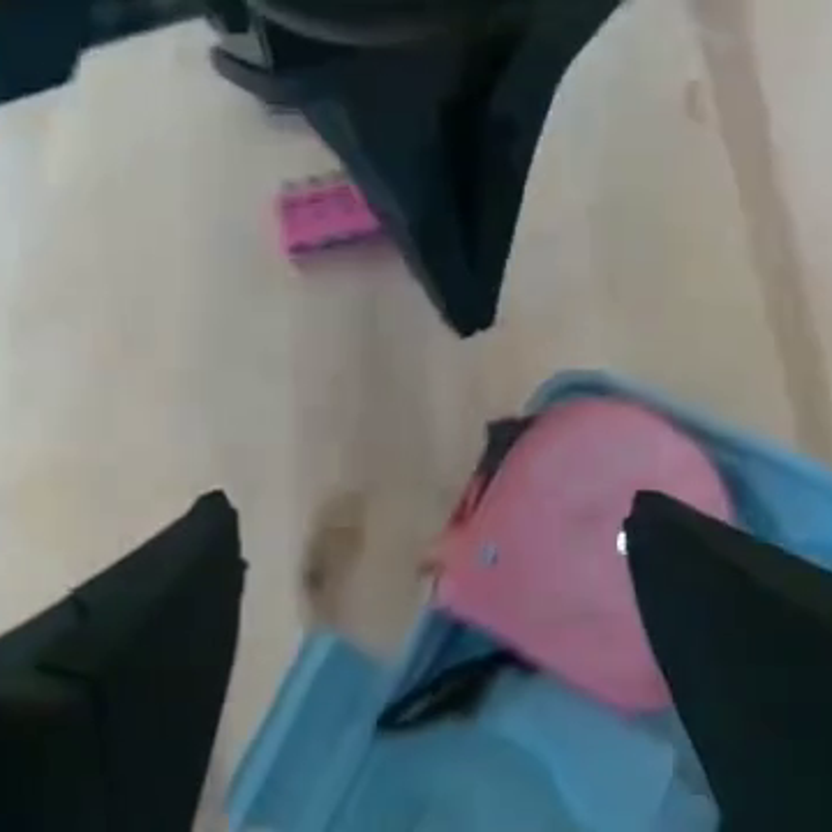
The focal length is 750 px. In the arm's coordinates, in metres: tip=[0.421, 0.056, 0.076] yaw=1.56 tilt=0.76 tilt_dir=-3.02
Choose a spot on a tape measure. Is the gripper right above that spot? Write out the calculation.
Tape measure: pixel (585, 567)
Going straight down, the gripper lands at: (454, 589)
Error right in the image ~ 0.026 m
Error up in the image ~ 0.004 m
Image right, in the arm's axes = (cos(yaw), sin(yaw)) = (cos(1.56), sin(1.56)) = (0.011, 1.000)
Image up, in the arm's axes = (-sin(yaw), cos(yaw)) = (-1.000, 0.011)
Move = error right * image right + error up * image up = 0.026 * (0.011, 1.000) + 0.004 * (-1.000, 0.011) = (-0.004, 0.026) m
Target = tip + move = (0.421, 0.056) + (-0.004, 0.026) = (0.417, 0.082) m
Length of the move = sqrt((-0.004)**2 + 0.026**2) = 0.026 m
Lined up (within 0.02 m)? 0.026 >= 0.02, so no
